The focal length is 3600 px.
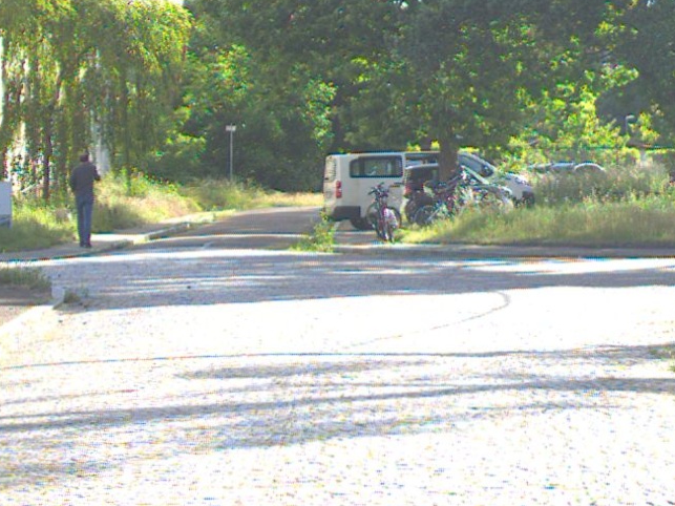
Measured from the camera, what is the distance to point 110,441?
1950 centimetres

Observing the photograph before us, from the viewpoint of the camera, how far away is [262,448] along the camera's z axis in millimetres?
18662

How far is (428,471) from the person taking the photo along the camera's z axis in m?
17.3

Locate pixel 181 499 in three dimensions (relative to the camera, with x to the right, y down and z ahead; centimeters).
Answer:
(-70, 109, 1607)

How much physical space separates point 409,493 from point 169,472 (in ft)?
5.60

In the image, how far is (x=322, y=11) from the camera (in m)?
78.1

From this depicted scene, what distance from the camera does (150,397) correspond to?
2308 cm

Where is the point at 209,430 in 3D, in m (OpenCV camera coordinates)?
(-0.70, 0.98, 19.86)

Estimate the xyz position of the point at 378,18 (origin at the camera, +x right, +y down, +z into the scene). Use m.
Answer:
(0.89, -5.06, 77.87)

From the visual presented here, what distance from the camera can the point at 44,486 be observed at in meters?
16.9

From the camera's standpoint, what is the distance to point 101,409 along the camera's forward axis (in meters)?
22.2

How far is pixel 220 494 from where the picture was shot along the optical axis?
52.8 ft

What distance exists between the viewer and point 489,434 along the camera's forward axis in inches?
775
